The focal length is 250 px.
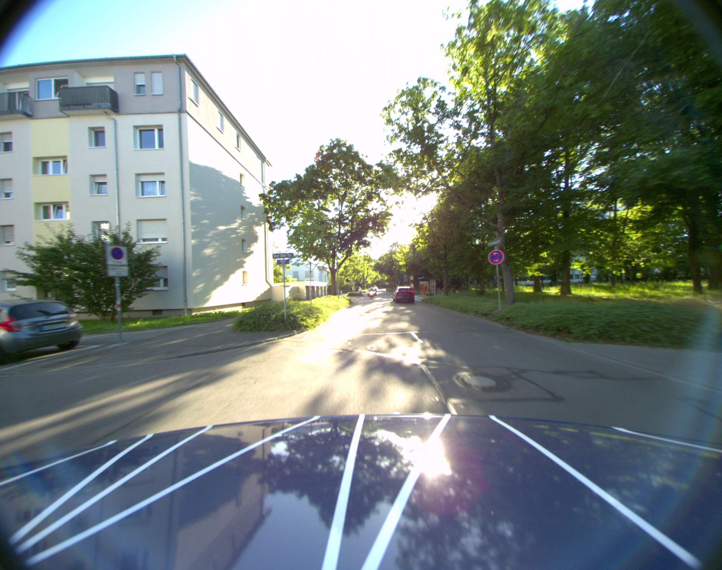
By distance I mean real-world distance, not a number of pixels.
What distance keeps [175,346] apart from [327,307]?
9.09 metres

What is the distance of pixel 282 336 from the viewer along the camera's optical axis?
928 cm

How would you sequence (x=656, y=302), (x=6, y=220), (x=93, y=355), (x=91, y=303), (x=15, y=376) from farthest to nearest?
(x=6, y=220) → (x=656, y=302) → (x=91, y=303) → (x=93, y=355) → (x=15, y=376)

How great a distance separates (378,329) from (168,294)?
12850mm

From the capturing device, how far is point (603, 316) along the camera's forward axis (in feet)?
21.5

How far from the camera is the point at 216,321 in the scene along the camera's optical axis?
1309 cm

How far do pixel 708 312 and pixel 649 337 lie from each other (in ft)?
22.1

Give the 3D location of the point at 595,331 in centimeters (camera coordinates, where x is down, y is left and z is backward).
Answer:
(111, -589, -640)

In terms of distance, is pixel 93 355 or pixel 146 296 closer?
pixel 93 355

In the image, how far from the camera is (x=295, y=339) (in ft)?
28.8

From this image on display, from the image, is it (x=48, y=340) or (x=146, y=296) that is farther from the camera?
(x=146, y=296)

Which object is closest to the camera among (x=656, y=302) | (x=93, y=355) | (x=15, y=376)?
(x=15, y=376)

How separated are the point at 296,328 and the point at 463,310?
29.2 feet

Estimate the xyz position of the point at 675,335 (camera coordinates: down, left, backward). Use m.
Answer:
(1.02, -6.75, -5.47)

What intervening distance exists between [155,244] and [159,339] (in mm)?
8796

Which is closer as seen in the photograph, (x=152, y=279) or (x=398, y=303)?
(x=152, y=279)

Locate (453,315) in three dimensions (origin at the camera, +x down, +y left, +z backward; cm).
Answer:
(161, -527, -1462)

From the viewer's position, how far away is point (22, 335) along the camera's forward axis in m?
6.12

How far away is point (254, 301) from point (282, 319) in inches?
571

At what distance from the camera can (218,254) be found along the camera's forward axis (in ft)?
57.5

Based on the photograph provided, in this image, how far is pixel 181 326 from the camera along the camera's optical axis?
11282 millimetres

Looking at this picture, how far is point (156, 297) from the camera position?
14843mm

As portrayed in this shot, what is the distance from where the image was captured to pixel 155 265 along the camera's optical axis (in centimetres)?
1479
